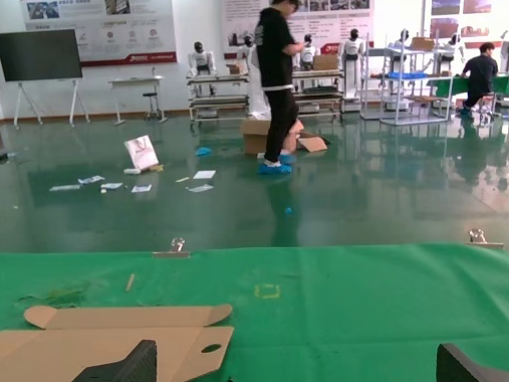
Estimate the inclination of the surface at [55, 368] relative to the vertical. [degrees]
74

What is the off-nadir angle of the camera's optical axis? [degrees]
73

